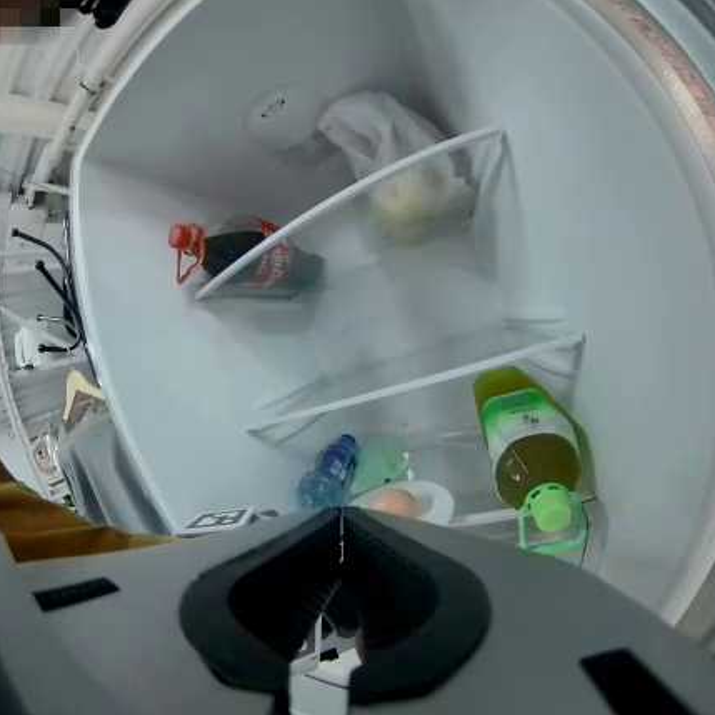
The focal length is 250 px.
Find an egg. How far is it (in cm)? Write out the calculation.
Position in the image: (395, 502)
Edge pixels: (372, 504), (417, 504)
Span in pixels = 417 - 372 = 45 px
Physical span ~ 5.4 cm
Depth = focal length * physical span / span in pixels = 250 * 5.4 / 45 = 30.0 cm
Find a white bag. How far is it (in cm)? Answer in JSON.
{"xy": [425, 199], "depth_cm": 28.1}
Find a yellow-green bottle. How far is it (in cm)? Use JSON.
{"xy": [529, 434], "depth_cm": 20.2}
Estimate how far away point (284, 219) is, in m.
0.46
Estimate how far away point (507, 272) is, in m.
0.32
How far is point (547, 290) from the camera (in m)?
0.22
